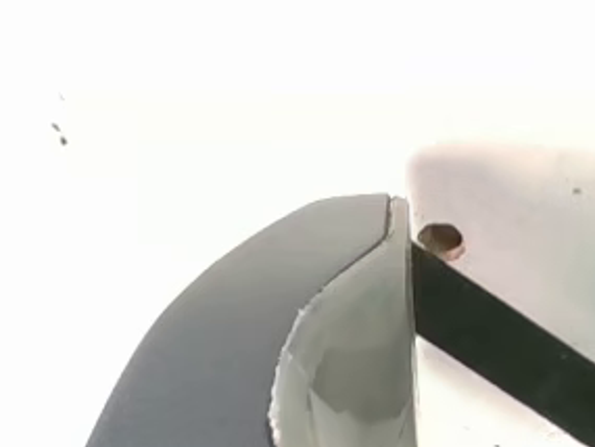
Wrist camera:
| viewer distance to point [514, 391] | 6.9 inches |
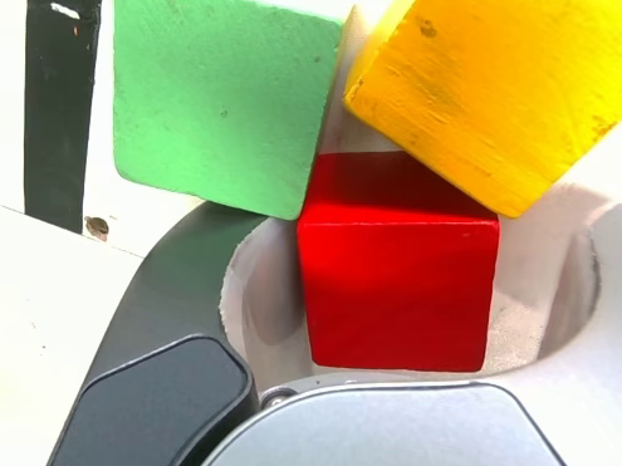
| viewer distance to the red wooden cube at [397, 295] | 4.2 inches |
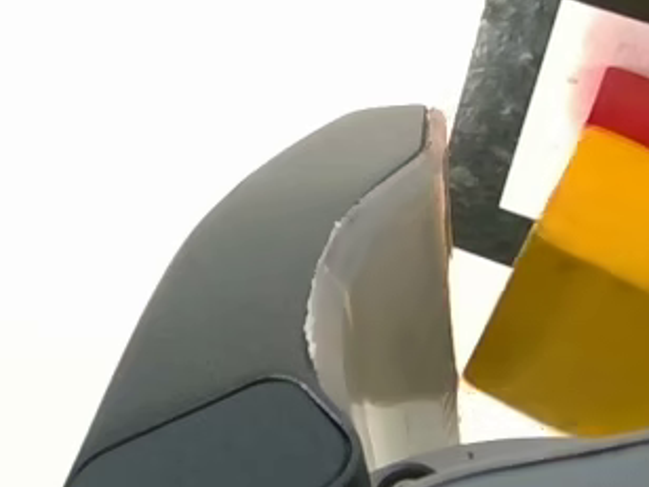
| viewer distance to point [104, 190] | 11.2 inches |
